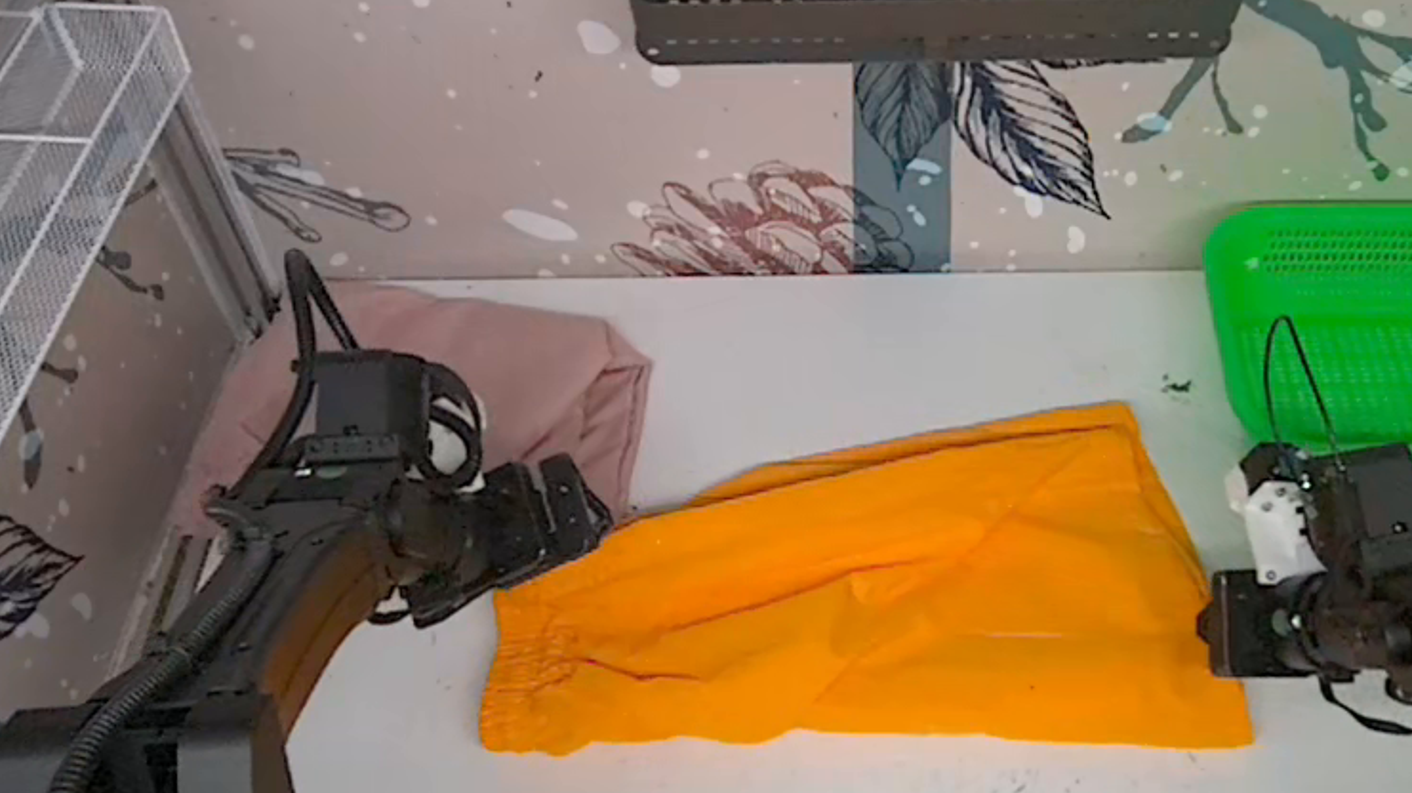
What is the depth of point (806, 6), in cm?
106.2
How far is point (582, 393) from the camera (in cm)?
111.8
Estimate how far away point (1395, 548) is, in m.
0.76
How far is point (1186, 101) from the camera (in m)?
1.14
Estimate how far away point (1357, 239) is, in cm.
116.5
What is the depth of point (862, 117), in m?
1.15
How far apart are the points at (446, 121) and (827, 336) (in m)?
0.36
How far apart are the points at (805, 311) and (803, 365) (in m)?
0.09
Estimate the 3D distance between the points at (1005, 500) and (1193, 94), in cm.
37.8
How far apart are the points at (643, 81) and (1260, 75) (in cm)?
49.8
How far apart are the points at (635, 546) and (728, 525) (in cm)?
7.3
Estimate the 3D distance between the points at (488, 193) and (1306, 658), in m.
0.77
